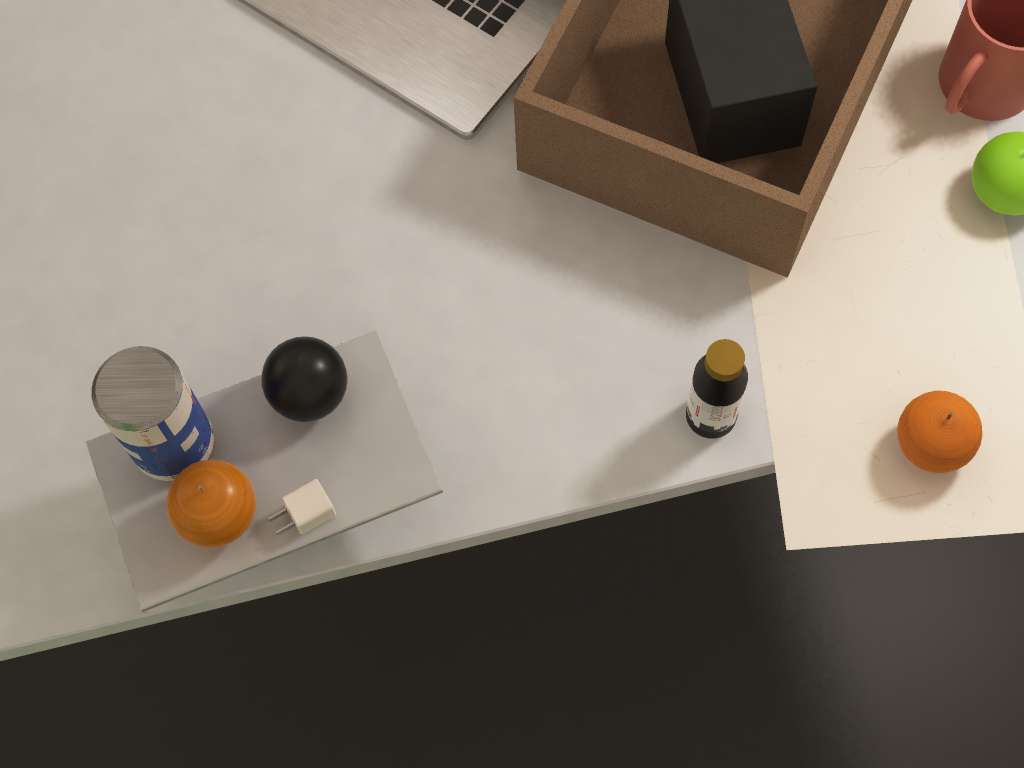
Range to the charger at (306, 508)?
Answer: roughly 4ft
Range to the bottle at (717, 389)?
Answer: roughly 4ft
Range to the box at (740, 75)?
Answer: roughly 4ft
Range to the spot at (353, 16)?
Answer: roughly 5ft
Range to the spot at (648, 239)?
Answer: roughly 5ft
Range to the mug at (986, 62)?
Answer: roughly 4ft
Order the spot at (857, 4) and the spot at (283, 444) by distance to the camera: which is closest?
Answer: the spot at (283, 444)
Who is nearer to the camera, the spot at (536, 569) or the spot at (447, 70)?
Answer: the spot at (447, 70)
